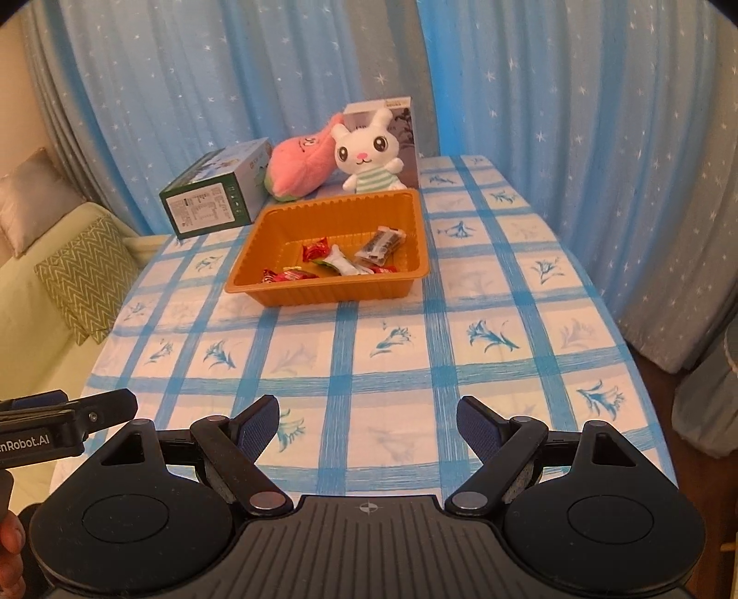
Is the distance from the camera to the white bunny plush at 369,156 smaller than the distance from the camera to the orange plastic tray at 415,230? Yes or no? no
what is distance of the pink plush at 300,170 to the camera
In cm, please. 66.3 centimeters
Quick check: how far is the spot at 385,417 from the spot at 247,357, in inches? 8.0 inches
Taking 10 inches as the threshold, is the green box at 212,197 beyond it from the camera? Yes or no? yes
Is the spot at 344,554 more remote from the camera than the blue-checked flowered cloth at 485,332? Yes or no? no
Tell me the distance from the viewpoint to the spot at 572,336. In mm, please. 372 millimeters
